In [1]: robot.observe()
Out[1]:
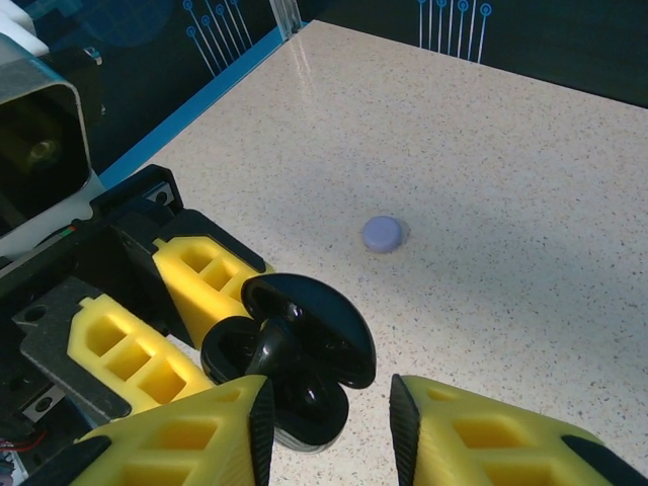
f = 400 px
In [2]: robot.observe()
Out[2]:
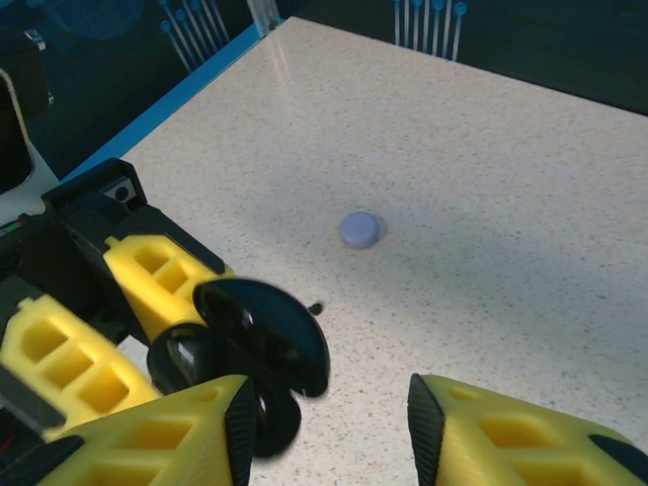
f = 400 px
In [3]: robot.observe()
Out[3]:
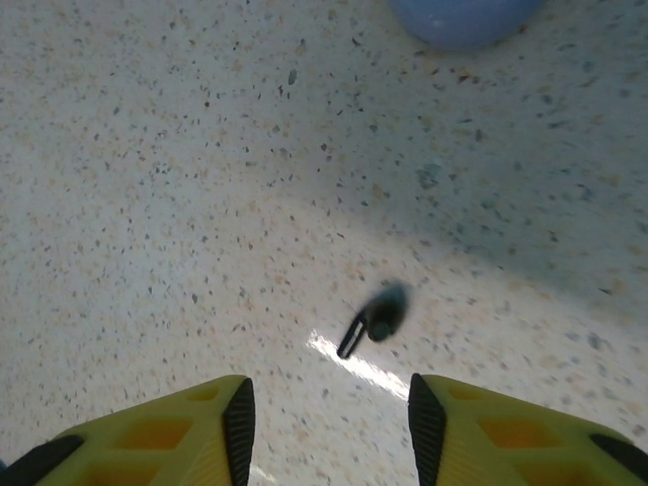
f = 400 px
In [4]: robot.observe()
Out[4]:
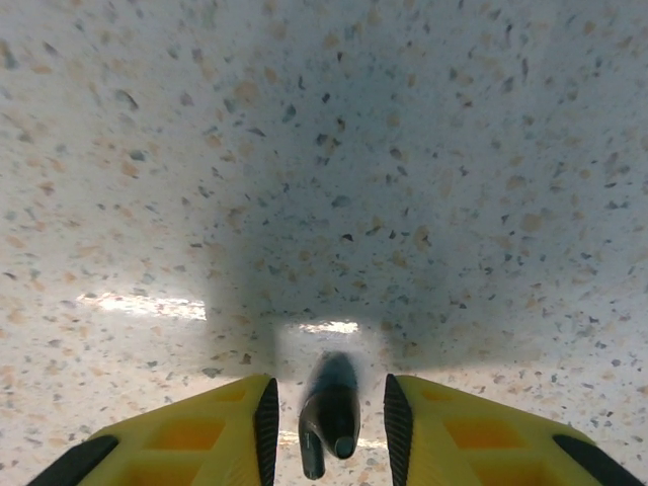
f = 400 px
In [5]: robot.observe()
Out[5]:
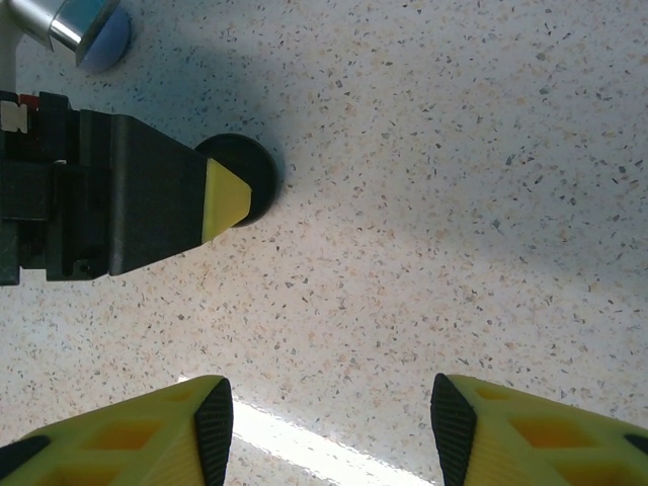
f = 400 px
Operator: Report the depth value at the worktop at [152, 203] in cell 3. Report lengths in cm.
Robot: 18.6 centimeters
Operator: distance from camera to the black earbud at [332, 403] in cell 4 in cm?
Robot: 9.4 centimeters
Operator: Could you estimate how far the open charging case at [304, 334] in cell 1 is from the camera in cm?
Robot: 11.9 centimeters
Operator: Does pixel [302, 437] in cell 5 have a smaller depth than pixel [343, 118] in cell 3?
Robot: no
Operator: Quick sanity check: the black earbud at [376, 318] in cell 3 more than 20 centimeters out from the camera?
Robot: no
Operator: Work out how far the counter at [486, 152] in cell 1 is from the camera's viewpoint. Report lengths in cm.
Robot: 54.5 centimeters
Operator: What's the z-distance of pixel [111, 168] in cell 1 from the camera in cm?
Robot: 71.8 centimeters
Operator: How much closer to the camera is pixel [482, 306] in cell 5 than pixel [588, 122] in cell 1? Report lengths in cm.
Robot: 34.3 centimeters
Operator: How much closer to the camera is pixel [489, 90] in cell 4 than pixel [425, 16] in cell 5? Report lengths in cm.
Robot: 13.0 centimeters
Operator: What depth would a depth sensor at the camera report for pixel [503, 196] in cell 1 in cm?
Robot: 50.3 centimeters
